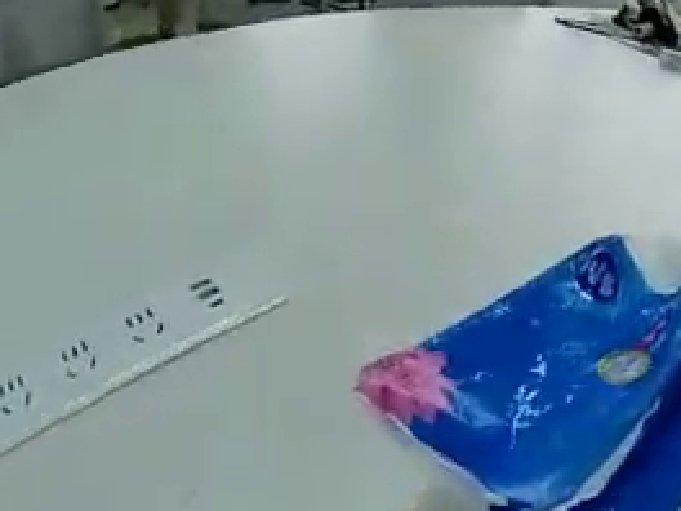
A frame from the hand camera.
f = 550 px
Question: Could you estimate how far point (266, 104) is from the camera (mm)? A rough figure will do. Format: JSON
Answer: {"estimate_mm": 534}

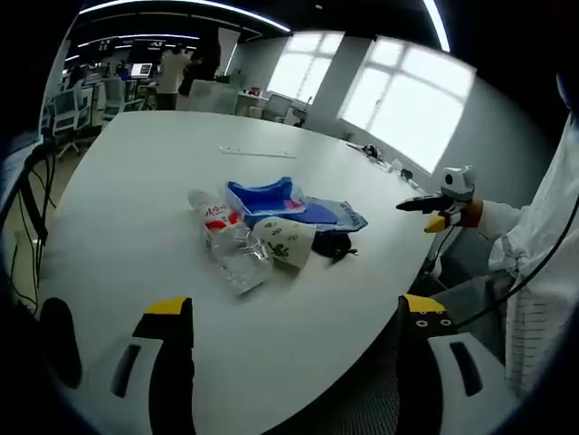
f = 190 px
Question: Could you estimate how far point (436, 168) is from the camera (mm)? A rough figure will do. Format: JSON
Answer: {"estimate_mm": 1837}

